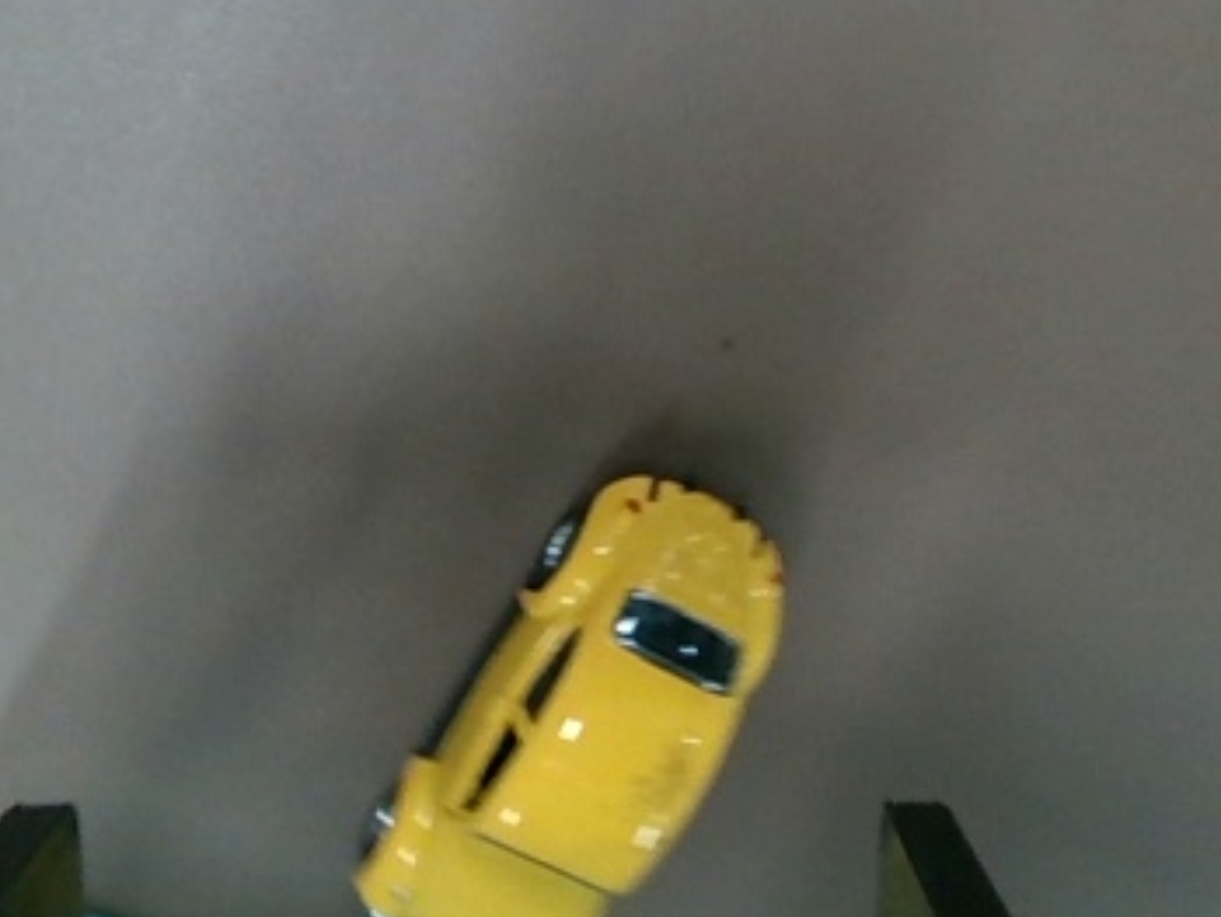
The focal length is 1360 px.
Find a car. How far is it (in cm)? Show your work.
Location: (587, 720)
Endpoints: (483, 667), (697, 805)
Span in pixels = sqrt((697 - 483)^2 + (805 - 667)^2) = 255 px
Real span ≈ 4.5 cm
Depth = focal length * real span / span in pixels = 1360 * 4.5 / 255 = 24.0 cm
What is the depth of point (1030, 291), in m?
0.26
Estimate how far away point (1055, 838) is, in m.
0.29
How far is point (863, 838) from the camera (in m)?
0.28
